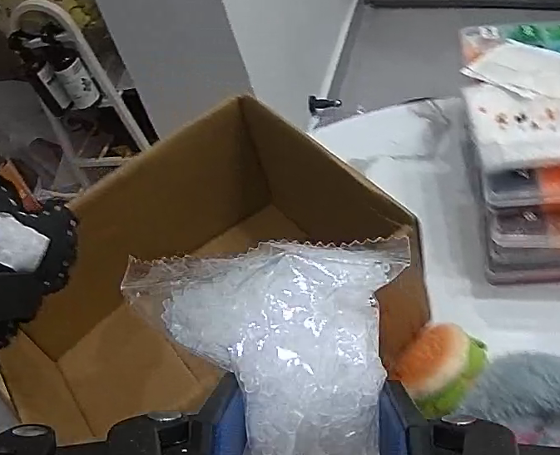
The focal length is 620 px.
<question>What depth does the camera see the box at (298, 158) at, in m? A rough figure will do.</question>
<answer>0.35 m</answer>
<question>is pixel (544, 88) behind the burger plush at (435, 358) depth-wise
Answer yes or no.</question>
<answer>yes</answer>
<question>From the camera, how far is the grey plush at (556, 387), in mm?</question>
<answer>242 mm</answer>
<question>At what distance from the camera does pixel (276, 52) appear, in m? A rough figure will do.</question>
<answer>1.24 m</answer>
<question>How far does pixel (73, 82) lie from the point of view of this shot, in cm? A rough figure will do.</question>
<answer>114 cm</answer>
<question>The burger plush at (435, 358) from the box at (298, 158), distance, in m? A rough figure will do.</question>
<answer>0.14 m</answer>
